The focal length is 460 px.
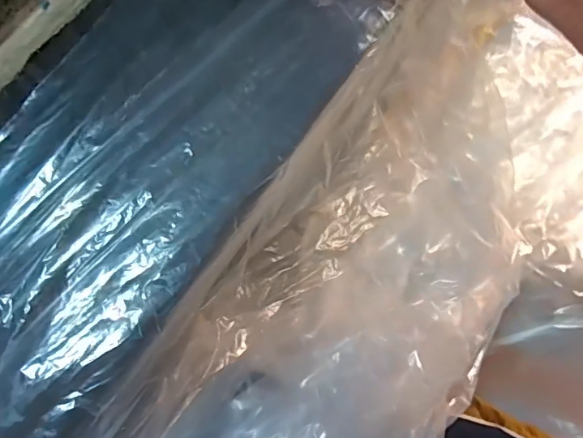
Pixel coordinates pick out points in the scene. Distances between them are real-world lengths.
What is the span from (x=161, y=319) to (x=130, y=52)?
19.7 cm

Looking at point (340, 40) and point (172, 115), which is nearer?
point (172, 115)

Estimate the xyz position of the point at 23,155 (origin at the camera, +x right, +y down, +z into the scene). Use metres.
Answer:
(-0.184, -0.044, 0.300)

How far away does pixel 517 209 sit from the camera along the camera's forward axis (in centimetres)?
71.6

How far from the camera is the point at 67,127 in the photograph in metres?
0.31

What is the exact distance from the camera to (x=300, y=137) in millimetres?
335

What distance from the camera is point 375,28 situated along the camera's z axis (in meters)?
0.37

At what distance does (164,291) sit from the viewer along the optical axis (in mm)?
281

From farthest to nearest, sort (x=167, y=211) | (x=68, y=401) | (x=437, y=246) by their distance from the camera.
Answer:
(x=437, y=246)
(x=167, y=211)
(x=68, y=401)

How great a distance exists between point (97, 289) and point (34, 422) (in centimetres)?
8.4

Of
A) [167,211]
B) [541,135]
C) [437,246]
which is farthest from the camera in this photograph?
[541,135]

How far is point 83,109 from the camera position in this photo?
316 mm

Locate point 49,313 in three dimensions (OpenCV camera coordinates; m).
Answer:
(-0.146, 0.057, 0.260)

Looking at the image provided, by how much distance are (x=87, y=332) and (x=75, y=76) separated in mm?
185

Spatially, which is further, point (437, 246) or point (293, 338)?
point (437, 246)

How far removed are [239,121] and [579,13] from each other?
20.6 cm

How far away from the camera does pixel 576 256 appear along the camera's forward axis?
709mm

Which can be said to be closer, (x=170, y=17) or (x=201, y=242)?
(x=201, y=242)

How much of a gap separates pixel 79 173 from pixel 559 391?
2.664ft

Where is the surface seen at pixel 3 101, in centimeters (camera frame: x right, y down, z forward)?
(-20.5, -8.3, 31.2)

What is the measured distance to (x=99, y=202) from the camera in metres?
0.29

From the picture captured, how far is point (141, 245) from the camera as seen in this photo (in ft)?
0.95

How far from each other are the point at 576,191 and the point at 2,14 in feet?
2.48
